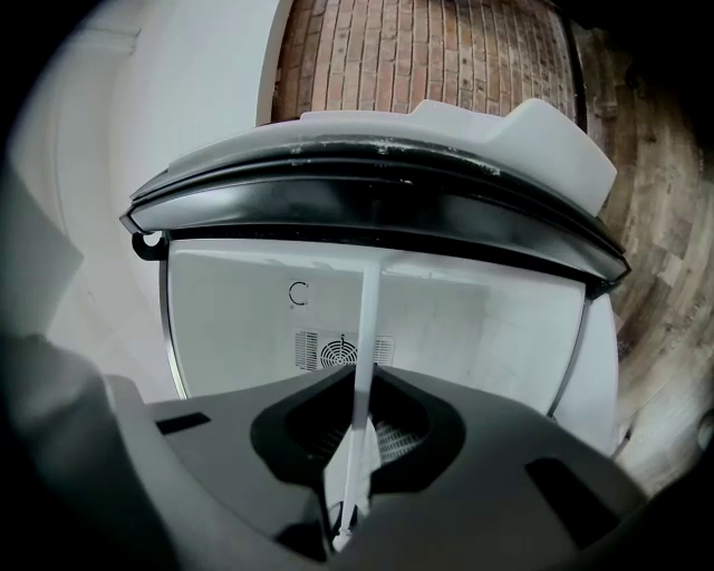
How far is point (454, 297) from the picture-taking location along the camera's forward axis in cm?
28.5

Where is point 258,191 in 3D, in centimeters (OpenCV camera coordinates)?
(-5.1, -4.6, 7.1)

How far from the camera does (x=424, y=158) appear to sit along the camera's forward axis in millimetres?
60

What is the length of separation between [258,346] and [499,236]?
40.6cm

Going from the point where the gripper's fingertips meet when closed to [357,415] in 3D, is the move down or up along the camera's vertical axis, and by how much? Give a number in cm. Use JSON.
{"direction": "down", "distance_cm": 2.6}

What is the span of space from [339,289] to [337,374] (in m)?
0.222

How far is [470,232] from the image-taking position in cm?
8.0

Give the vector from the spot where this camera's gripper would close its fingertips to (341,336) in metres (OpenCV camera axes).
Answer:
(-0.027, 0.047, 0.203)

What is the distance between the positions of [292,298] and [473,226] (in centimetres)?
30.9

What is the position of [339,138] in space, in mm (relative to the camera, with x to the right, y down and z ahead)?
(-10, -69, 66)

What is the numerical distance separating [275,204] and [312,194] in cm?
2.2

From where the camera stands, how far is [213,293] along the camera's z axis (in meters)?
0.257

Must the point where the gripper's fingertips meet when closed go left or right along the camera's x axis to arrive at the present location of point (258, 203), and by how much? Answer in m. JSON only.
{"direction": "left", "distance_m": 0.046}

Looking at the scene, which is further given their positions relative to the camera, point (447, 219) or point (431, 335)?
point (431, 335)

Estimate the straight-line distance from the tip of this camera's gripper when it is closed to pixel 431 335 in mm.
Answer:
239

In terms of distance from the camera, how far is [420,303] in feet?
0.966

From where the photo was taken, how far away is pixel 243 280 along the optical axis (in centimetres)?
27.2

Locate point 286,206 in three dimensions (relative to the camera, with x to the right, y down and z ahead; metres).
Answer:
(-0.038, -0.039, 0.077)

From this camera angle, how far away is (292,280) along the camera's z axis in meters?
0.310

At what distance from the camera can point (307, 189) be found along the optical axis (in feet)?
0.229

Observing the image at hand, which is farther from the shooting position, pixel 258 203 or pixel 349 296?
pixel 349 296

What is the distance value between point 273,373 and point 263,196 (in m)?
0.369

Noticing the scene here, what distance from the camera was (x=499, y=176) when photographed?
0.062 m

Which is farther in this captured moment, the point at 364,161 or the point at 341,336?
the point at 341,336

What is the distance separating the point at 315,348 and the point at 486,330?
319mm
